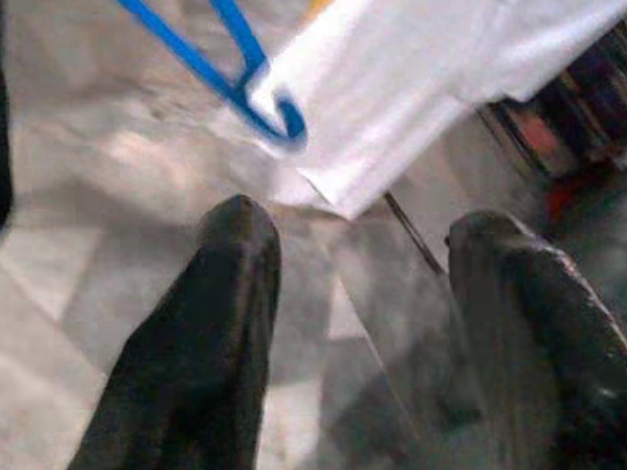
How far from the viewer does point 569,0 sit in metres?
0.643

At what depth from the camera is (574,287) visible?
7.1 centimetres

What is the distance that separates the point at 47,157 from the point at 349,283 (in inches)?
24.18

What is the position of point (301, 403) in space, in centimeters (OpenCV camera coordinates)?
(-2.0, 28.9, 97.8)

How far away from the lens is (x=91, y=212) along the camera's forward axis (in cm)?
88.7

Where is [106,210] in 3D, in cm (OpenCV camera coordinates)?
(-33.4, -4.0, 90.2)

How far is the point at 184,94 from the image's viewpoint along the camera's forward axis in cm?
108.7

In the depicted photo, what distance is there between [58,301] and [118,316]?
8.9 cm

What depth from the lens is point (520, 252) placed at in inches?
3.13

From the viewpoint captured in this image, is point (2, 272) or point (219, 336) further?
point (2, 272)

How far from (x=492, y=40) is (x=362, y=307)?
2.061ft

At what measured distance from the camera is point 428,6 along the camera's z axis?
0.636 m

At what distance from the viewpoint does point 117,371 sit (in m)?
0.064

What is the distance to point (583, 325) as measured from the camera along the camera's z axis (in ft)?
0.212

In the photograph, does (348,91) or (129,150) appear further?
(129,150)

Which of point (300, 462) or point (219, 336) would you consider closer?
point (219, 336)

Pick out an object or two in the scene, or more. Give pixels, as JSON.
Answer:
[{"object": "blue hanger", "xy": [220, 4]}]

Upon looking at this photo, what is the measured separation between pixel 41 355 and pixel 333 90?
537 millimetres
